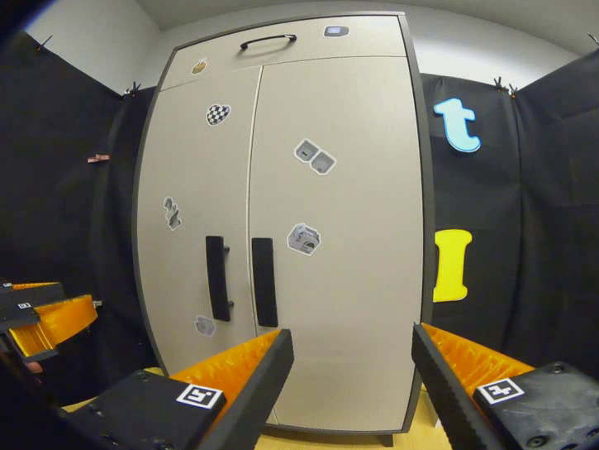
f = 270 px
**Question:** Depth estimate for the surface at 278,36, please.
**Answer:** Approx. 0.396m.

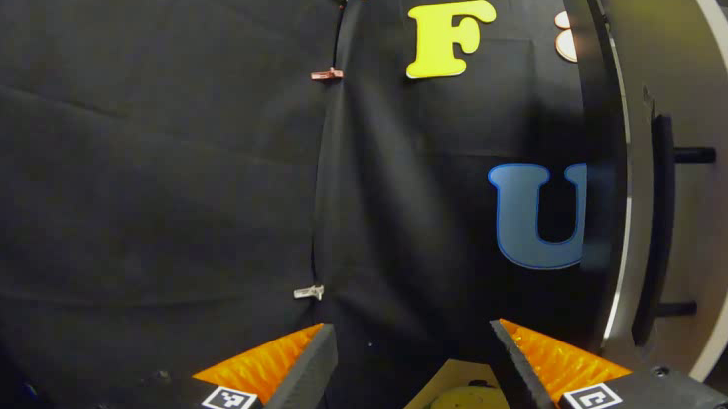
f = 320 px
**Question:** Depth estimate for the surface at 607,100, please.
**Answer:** Approx. 0.287m.

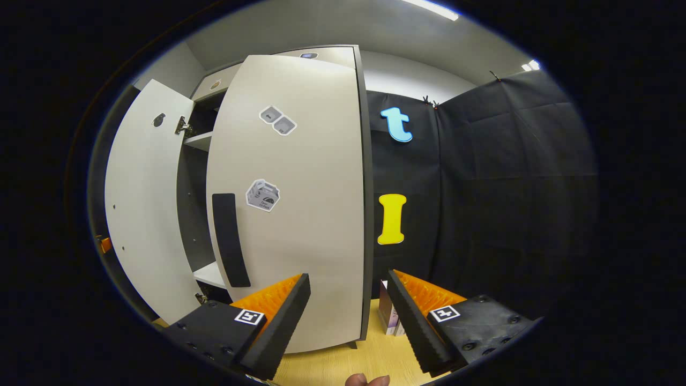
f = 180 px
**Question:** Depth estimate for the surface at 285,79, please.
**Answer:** Approx. 0.285m.

